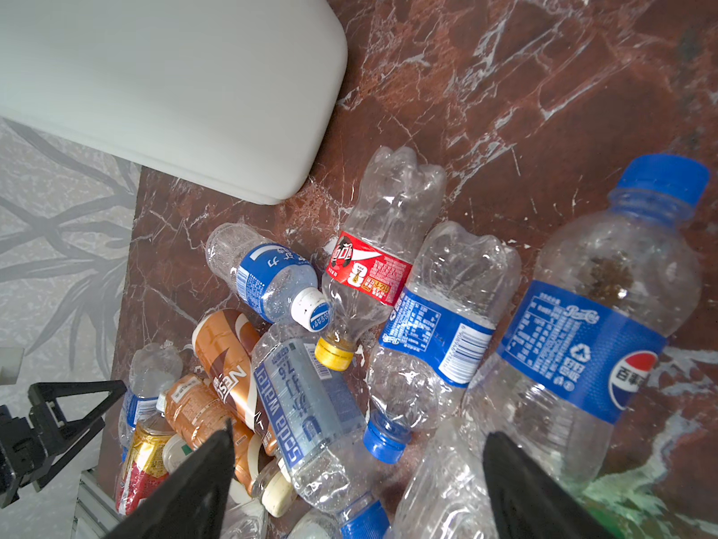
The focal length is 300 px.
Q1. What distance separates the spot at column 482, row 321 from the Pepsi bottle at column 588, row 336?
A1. About 5.5 cm

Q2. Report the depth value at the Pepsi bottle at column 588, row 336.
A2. About 13.2 cm

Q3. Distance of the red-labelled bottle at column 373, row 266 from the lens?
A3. About 20.7 cm

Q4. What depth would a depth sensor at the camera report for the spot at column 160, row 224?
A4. About 55.5 cm

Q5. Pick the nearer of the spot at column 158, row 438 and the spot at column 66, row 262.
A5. The spot at column 158, row 438

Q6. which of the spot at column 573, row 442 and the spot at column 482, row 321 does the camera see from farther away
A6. The spot at column 482, row 321

